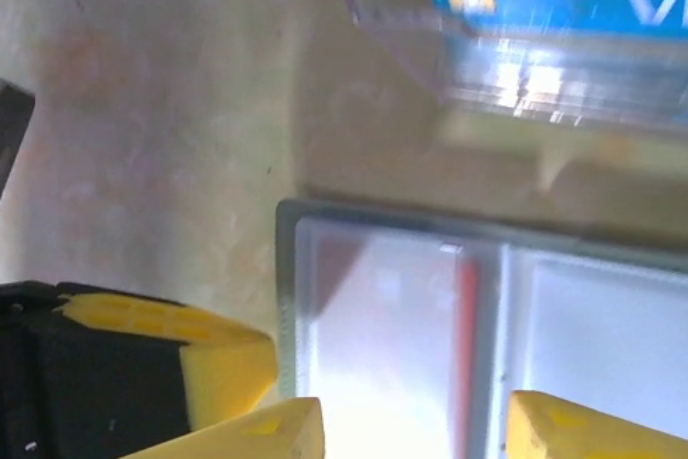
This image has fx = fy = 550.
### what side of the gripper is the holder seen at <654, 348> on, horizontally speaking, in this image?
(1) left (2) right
2

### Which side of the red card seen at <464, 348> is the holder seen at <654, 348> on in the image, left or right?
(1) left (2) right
2

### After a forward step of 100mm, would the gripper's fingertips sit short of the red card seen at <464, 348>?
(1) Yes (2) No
2

